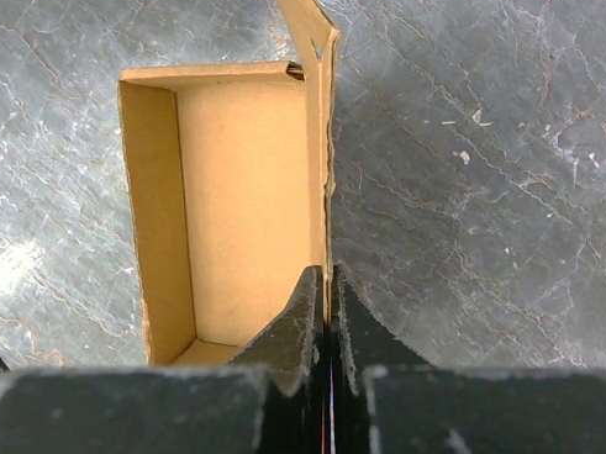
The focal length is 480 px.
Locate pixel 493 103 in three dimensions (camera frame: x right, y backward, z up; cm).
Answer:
(11.4, -28.1, 7.4)

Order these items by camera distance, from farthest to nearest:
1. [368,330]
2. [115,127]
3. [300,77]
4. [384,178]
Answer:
[115,127] > [384,178] > [300,77] > [368,330]

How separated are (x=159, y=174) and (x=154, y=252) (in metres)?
0.045

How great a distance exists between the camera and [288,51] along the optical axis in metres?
0.295

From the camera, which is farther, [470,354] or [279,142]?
[470,354]

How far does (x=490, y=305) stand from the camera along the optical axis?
301 millimetres

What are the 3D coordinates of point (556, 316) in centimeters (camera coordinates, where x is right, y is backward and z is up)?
(16.0, -29.5, -5.7)

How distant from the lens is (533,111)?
0.278 meters

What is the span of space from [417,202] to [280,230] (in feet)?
0.284

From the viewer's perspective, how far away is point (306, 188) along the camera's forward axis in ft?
0.921

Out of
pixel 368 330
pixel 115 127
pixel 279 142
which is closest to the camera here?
pixel 368 330

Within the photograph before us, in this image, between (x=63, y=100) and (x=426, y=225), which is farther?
(x=63, y=100)

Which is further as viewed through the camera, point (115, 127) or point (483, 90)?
point (115, 127)

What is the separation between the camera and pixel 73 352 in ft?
1.162

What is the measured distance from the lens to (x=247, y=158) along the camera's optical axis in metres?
0.283

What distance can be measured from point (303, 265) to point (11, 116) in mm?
222

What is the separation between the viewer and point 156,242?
0.937 feet

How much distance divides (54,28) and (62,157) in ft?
0.270

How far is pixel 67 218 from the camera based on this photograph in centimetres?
33.8

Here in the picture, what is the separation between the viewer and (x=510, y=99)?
10.98 inches

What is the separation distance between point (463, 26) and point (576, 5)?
65 millimetres

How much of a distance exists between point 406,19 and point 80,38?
20.8 cm

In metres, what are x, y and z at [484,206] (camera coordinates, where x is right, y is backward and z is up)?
(0.112, -0.292, 0.013)
